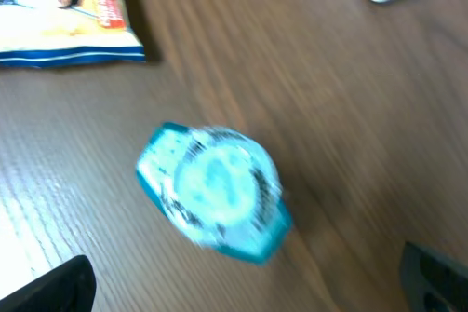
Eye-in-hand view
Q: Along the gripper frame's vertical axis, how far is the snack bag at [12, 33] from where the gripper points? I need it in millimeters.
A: The gripper's vertical error to the snack bag at [12, 33], expressed in its own frame, is 69 mm up.
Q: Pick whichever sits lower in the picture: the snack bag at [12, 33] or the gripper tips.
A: The gripper tips are lower in the picture.
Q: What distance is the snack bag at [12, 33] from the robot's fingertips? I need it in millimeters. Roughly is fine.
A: The Euclidean distance from the gripper fingertips to the snack bag at [12, 33] is 228 mm.
